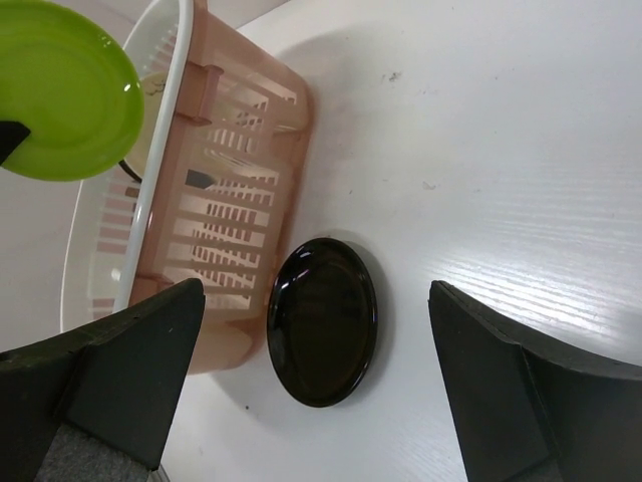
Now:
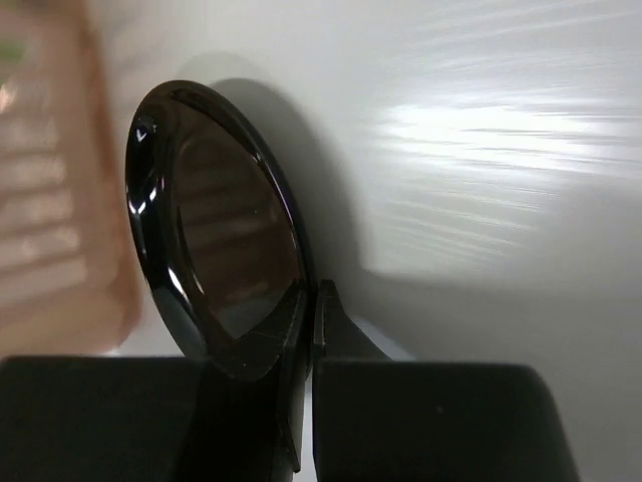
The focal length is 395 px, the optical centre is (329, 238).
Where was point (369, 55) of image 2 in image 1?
[471, 231]
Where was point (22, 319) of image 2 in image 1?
[210, 324]
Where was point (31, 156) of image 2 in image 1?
[253, 231]
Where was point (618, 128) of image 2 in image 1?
[564, 279]
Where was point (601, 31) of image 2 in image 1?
[560, 245]
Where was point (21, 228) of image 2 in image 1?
[233, 269]
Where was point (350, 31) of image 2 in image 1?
[464, 219]
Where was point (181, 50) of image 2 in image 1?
[363, 201]
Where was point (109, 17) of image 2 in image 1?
[317, 172]
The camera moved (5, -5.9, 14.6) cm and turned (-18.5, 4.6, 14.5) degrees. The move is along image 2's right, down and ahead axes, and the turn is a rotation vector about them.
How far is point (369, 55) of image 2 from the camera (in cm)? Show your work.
Match in image 1: (471, 231)
Lens distortion: small
With the camera's turn undone = (471, 231) rotated by (18.5, -4.6, -14.5) degrees = (422, 67)
Shift in x = 422 - 369 = 53 px
Pixels from centre = 422 - 329 = 93 px
Depth = (focal length * move right - pixels from centre * move ahead) / shift = (395 * 5 - 93 * 14.6) / 53 = (1975 - 1357.8) / 53 = 617.2 / 53 = 11.6 cm
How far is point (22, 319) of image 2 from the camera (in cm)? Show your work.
Match in image 1: (210, 324)
Lens distortion: small
With the camera's turn undone = (210, 324) rotated by (18.5, -4.6, -14.5) degrees = (188, 228)
Shift in x = 188 - 22 = 166 px
Pixels from centre = 188 - 329 = -141 px
Depth = (focal length * move right - pixels from centre * move ahead) / shift = (395 * 5 - (-141) * 14.6) / 166 = (1975 - (-2058.6)) / 166 = 4033.6 / 166 = 24.3 cm
